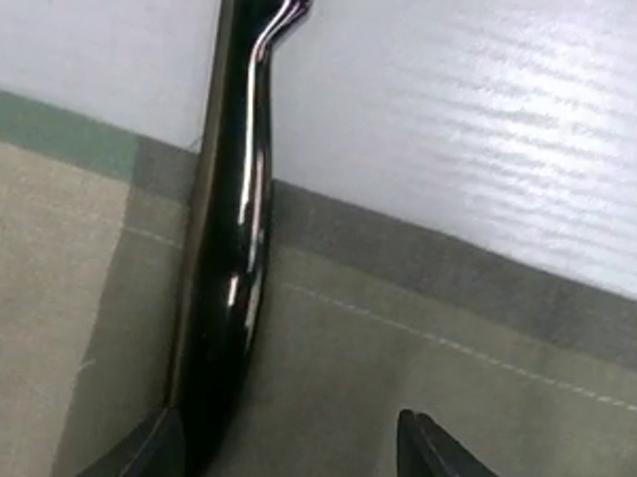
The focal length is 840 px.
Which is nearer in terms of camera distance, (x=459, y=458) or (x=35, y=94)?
(x=459, y=458)

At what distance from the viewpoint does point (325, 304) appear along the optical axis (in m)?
0.172

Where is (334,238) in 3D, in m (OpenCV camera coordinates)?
(0.003, 0.000, 0.173)

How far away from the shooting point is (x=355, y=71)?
6.97 inches

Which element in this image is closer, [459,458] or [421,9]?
[459,458]

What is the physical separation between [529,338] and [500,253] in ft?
0.061

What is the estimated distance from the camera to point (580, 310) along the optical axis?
0.546 ft

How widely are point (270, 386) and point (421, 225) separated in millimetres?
46

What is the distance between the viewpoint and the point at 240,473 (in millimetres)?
171

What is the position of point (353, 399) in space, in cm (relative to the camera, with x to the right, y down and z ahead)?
(0.7, 3.3, 17.0)

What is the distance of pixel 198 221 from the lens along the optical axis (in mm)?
174

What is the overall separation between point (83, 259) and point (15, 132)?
3.1 cm

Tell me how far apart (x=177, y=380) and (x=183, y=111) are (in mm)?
57

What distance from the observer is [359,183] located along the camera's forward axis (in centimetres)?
17.6

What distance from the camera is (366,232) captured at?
0.172 m

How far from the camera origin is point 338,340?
171 millimetres

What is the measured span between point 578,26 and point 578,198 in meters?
0.034

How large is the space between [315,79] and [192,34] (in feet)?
0.092

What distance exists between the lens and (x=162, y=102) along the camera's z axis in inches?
7.16

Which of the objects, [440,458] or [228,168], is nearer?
[440,458]

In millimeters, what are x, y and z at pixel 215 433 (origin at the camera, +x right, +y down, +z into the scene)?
(-22, 41, 171)
